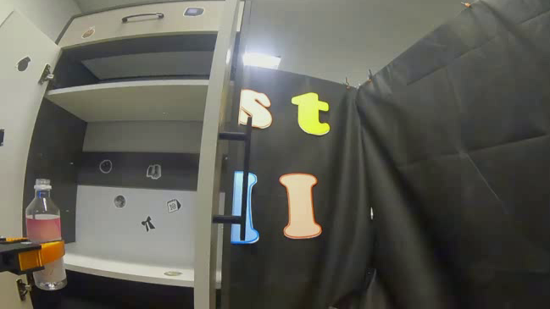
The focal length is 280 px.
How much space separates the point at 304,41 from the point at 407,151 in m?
1.069

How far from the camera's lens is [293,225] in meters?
1.055

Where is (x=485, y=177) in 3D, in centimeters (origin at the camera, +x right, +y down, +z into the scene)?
(59.9, 3.9, 60.3)

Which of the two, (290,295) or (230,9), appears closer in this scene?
(230,9)

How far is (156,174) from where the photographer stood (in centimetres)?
76.8

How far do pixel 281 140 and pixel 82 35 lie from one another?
0.904 metres

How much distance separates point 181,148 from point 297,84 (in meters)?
0.780

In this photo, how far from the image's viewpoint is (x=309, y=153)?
1196 mm

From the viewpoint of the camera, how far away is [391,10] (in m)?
1.619

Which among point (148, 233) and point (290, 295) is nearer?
point (148, 233)

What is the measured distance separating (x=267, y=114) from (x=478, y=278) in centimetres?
109.4

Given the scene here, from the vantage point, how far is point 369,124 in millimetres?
1264

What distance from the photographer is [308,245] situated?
1044mm

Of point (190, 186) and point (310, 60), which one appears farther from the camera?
point (310, 60)

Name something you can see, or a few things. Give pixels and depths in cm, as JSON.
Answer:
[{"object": "cabinet", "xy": [122, 142], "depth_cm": 76.9}]

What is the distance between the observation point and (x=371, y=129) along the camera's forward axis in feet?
4.047

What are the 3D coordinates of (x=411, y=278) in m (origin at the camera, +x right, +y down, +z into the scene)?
(0.513, 0.488, 0.803)

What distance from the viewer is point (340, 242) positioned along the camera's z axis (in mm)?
1069
